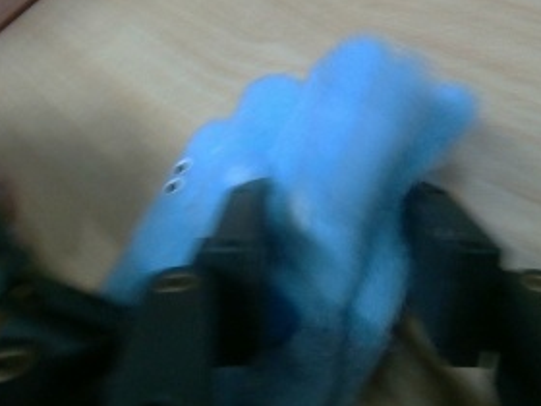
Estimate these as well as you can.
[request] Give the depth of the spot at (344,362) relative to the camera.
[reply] 79mm.
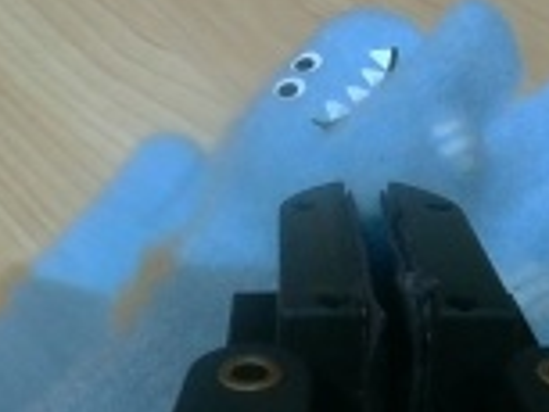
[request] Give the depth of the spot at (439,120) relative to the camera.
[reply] 149mm.
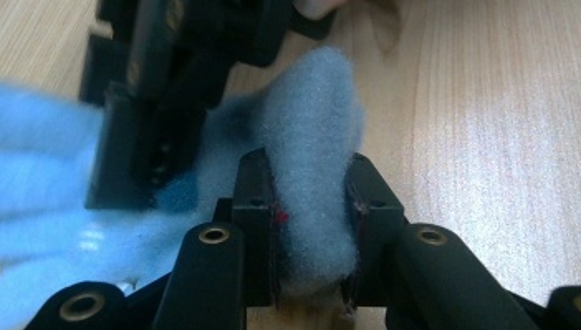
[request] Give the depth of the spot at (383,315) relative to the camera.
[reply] 99mm.
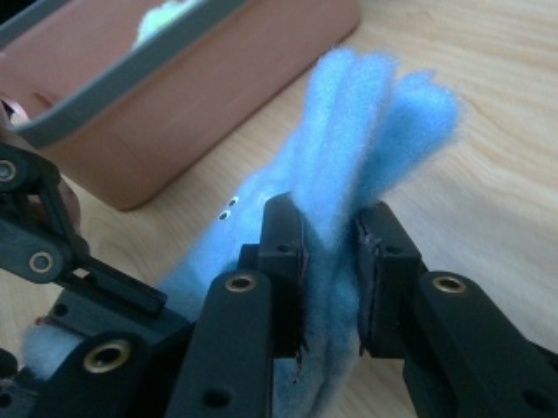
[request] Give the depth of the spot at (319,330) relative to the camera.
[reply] 86mm.
